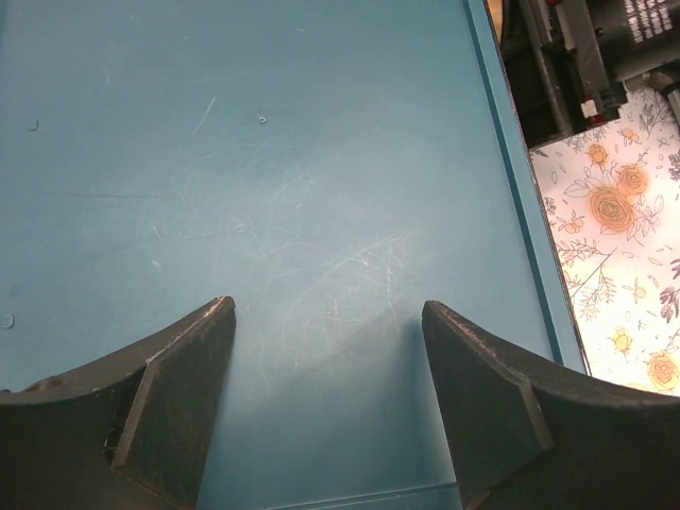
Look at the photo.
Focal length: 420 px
For this image, determine the depth of the lid near (266, 159). [cm]
Maybe 17 centimetres.
Can you tell how far the surface at (43, 44) is from the camera in cm?
It's roughly 18 centimetres from the lens.
What distance is the surface at (380, 481) from the camera at in cm?
Looks like 14 centimetres.
I'd like the distance from the camera to the surface at (308, 423). [cm]
14 centimetres from the camera.
The surface at (612, 139) vs the surface at (74, 201): is the first one nearer the camera? (Y/N)
N
Can you estimate how far the surface at (636, 70) is from the surface at (612, 139) in cm?
Roughly 18 centimetres in a straight line.
Is the surface at (636, 70) more remote from the camera than the surface at (415, 413)? (Y/N)
Y
